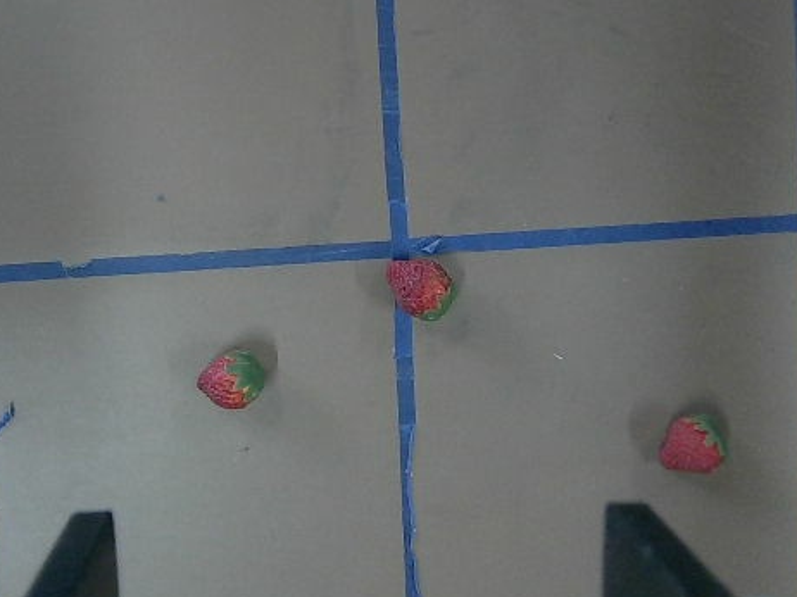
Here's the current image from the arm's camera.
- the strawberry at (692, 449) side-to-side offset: Right 0.201m.
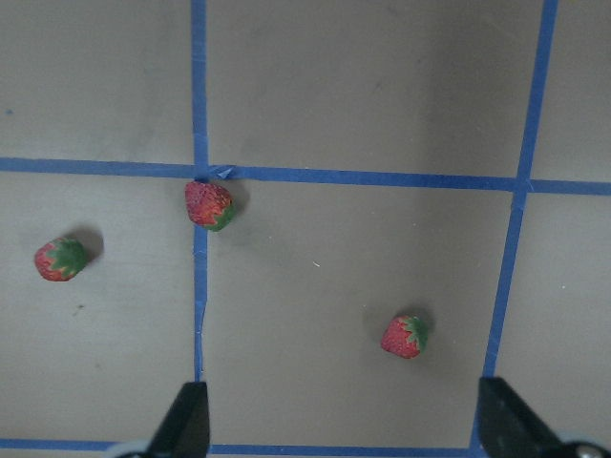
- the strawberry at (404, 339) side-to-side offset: Right 0.058m.
